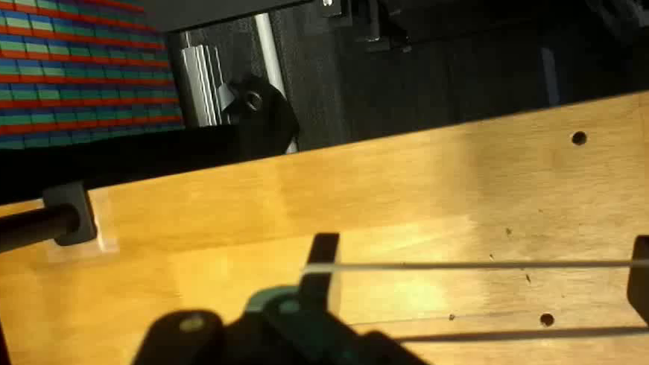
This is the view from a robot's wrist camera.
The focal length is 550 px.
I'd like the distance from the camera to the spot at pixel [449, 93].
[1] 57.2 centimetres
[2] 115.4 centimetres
2
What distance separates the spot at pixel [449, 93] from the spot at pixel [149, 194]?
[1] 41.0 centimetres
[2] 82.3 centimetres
2
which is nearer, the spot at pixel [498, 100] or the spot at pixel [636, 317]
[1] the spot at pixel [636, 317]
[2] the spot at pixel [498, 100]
1
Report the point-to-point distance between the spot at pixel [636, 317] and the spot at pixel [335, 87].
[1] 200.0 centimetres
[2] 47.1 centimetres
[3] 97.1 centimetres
3
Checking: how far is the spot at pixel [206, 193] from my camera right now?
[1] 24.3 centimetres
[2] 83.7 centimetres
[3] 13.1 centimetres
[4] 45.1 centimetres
4
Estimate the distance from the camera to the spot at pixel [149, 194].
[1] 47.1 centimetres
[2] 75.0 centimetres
1
